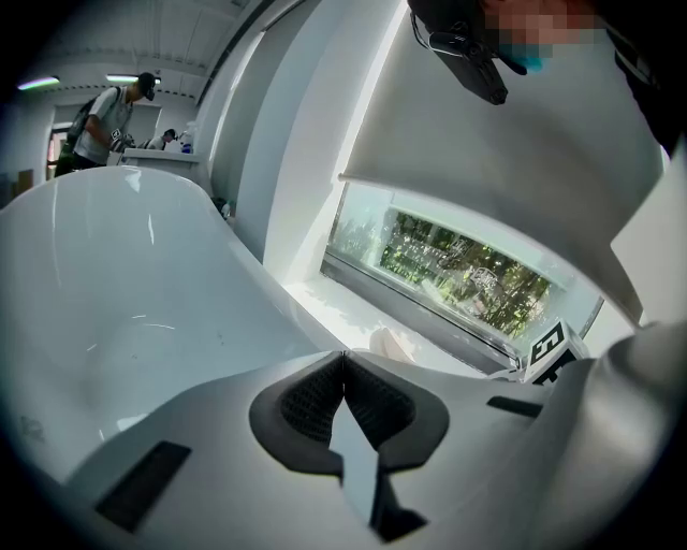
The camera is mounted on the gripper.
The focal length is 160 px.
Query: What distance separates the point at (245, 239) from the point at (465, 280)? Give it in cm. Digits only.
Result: 75.5
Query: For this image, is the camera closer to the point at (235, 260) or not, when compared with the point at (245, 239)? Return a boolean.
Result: true
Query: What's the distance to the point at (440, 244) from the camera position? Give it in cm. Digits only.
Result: 61.5
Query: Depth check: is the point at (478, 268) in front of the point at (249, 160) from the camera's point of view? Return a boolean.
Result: false
